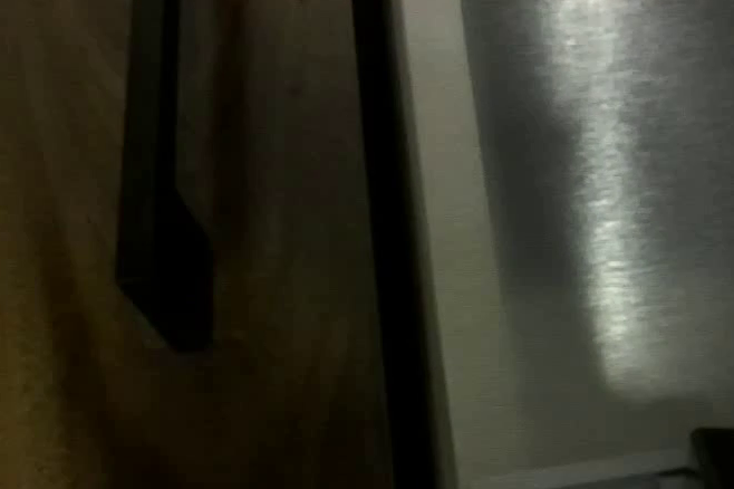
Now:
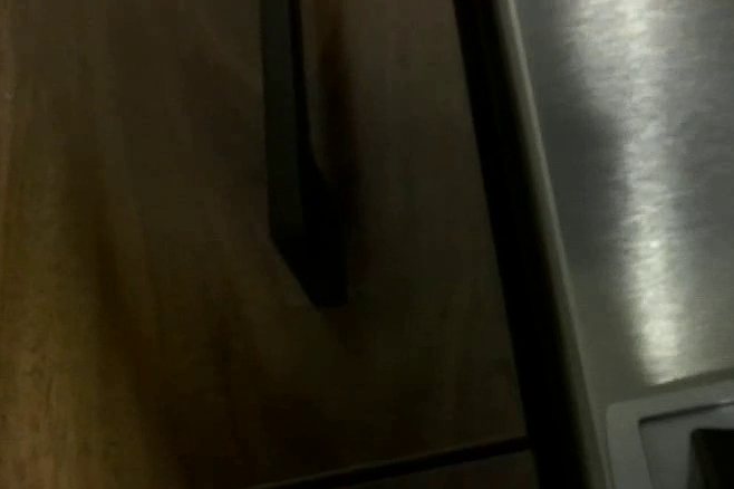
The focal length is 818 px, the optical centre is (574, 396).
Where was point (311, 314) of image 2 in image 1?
[171, 358]
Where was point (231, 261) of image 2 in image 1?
[87, 296]
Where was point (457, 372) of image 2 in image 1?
[325, 429]
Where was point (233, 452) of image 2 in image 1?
out of view
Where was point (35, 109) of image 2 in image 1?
out of view
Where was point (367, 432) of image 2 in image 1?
out of view
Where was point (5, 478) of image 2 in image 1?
out of view
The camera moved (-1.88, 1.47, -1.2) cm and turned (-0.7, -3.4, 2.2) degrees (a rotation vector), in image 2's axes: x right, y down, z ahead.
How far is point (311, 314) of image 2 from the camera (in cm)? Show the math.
Match in image 1: (171, 358)
Lens distortion: small
With the camera's turn undone = (171, 358) rotated by (0.7, 3.4, -2.2) degrees = (228, 363)
Parallax in x = 228 - 311 = -83 px
Pixels from centre = 228 - 574 = -346 px
Depth = (focal length * move right - pixels from centre * move ahead) / parallax = (818 * (-1.88) - (-346) * (-1.2)) / (-83) = (-1537.84 - 415.2) / (-83) = -1953.04 / (-83) = 23.5 cm
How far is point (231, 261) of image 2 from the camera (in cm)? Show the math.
Match in image 1: (87, 296)
Lens distortion: small
With the camera's turn undone = (87, 296) rotated by (0.7, 3.4, -2.2) degrees = (146, 307)
Parallax in x = 146 - 231 = -85 px
Pixels from centre = 146 - 574 = -428 px
Depth = (focal length * move right - pixels from centre * move ahead) / parallax = (818 * (-1.88) - (-428) * (-1.2)) / (-85) = (-1537.84 - 513.6) / (-85) = -2051.44 / (-85) = 24.1 cm
